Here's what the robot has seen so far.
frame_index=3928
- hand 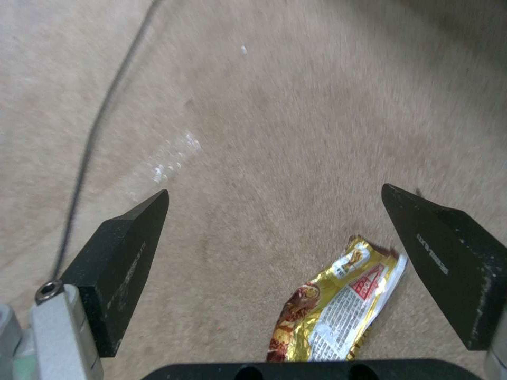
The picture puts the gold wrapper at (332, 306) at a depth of 254 millimeters.
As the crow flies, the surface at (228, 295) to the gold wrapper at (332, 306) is 111 millimeters.
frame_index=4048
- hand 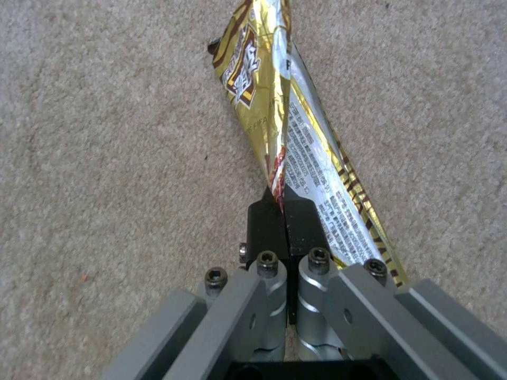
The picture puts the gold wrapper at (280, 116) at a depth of 118 millimeters.
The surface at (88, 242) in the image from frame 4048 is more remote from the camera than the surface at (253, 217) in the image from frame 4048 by 24 millimeters.
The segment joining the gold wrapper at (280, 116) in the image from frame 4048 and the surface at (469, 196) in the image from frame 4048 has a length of 108 millimeters.
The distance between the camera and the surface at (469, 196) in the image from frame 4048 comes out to 135 millimeters.
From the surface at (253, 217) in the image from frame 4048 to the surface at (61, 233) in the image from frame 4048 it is 114 millimeters.
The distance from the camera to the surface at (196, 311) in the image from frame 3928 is 283 millimeters.
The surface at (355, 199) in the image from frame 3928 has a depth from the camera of 300 millimeters.
